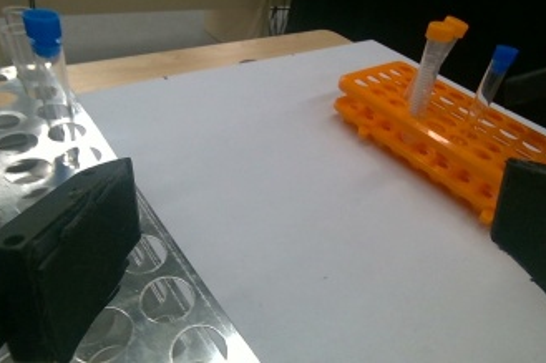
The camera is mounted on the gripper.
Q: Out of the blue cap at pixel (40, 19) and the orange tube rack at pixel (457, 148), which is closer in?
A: the blue cap
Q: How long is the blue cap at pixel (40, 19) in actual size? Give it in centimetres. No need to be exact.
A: 2 cm
